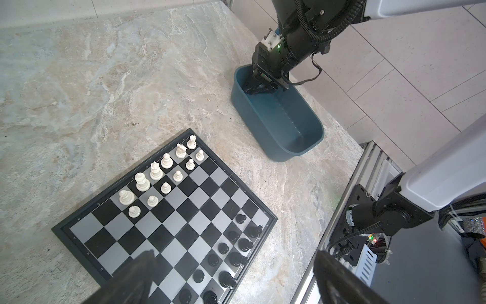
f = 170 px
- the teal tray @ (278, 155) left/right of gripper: right
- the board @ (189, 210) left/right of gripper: left
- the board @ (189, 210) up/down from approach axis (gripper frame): down by 11.3 cm
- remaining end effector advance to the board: 16.6 cm
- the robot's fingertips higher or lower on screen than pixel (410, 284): higher
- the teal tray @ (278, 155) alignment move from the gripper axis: right by 10.5 cm, then down by 7.5 cm
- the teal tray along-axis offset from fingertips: 29.1 cm
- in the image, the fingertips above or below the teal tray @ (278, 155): below
